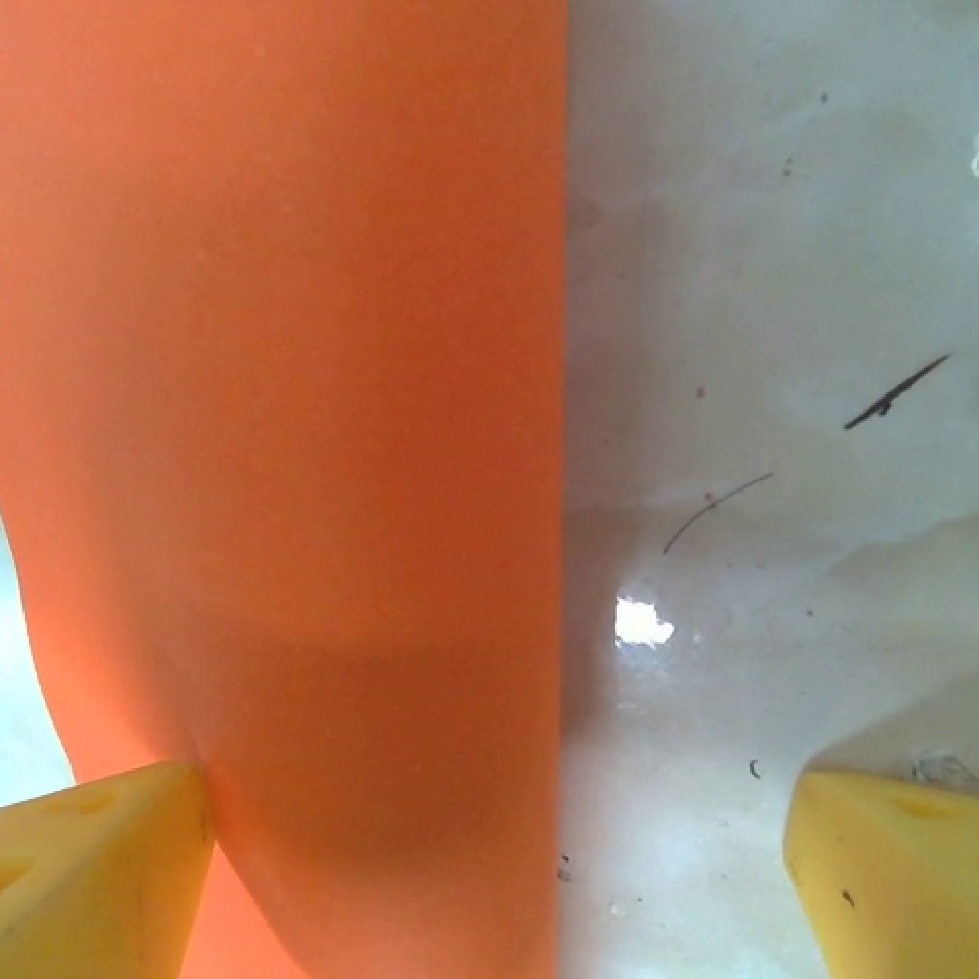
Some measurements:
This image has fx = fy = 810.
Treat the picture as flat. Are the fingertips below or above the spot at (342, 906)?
above
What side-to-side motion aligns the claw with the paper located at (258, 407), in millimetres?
left 27 mm
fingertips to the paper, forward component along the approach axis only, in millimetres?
~13 mm
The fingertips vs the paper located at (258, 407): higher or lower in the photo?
lower
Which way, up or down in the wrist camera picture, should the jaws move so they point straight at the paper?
up
